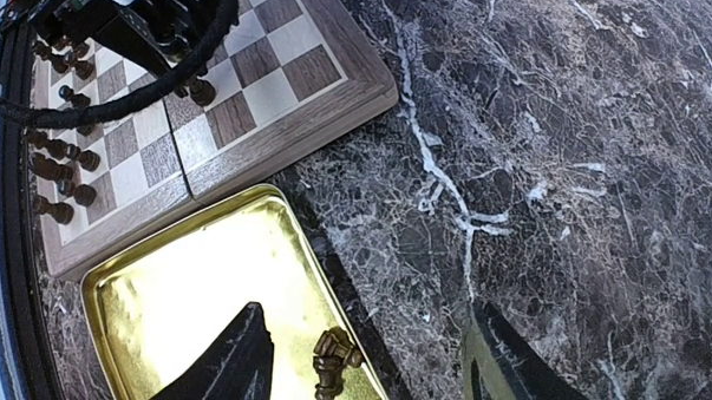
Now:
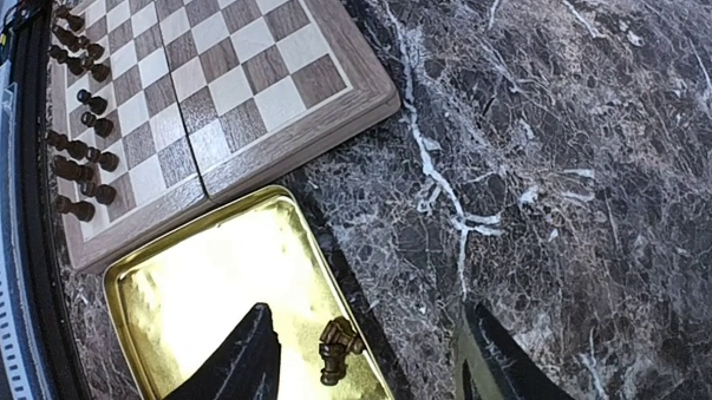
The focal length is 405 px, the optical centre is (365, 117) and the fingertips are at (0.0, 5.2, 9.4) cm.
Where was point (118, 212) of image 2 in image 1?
[98, 214]
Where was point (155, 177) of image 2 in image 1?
[137, 176]
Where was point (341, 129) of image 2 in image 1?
[336, 122]
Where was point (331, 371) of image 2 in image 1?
[327, 386]
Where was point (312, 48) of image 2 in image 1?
[304, 40]
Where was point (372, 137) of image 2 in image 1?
[368, 133]
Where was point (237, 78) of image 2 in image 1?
[226, 71]
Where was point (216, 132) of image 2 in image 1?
[202, 128]
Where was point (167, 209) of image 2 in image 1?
[148, 210]
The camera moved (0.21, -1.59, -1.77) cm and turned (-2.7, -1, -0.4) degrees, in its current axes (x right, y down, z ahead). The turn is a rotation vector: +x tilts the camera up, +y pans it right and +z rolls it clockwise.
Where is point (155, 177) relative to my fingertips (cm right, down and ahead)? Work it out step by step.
In image 1: (137, 176)
Lens distortion: significant, but it mostly cancels in the depth
Without the rotation = (137, 176) rotated by (2.7, 1, 0.4) degrees = (147, 155)
Disparity in y = 155 − 177 = -22 px
Pixels from centre = 155 − 117 = 38 px
Depth = (focal length × move down − pixels from centre × move ahead) ÷ disparity = (405 × (-1.59) − 38 × (-1.77)) ÷ (-22) = (-643.95 − (-67.26)) ÷ (-22) = -576.69 ÷ (-22) = 26.2 cm
Right of the camera ≈ -15.1 cm
Down from the camera ≈ 4.3 cm
From the fingertips = (right, down, depth) − fingertips = (-15.1, 4.3, 26.2) − (0.0, 5.2, 9.4) = (-15.1, -0.9, 16.8) cm
Between the fingers? no
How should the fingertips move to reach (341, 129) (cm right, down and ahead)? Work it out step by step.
In image 1: (336, 122)
Lens distortion: small
Without the rotation = (336, 122) rotated by (2.7, 1, 0.4) degrees = (343, 103)
Disparity in y = 103 − 129 = -26 px
Pixels from centre = 103 − 117 = -14 px
Depth = (focal length × move down − pixels from centre × move ahead) ÷ disparity = (405 × (-1.59) − (-14) × (-1.77)) ÷ (-26) = (-643.95 − 24.78) ÷ (-26) = -668.73 ÷ (-26) = 25.7 cm
Right of the camera = (x − centre x) × depth ÷ focal length = (341 − 365) × 25.7 ÷ 405 = -1.5 cm
Down from the camera = (y − centre y) × depth ÷ focal length = (129 − 117) × 25.7 ÷ 405 = 0.8 cm
From the fingertips = (right, down, depth) − fingertips = (-1.5, 0.8, 25.7) − (0.0, 5.2, 9.4) = (-1.5, -4.4, 16.3) cm
Between the fingers? no
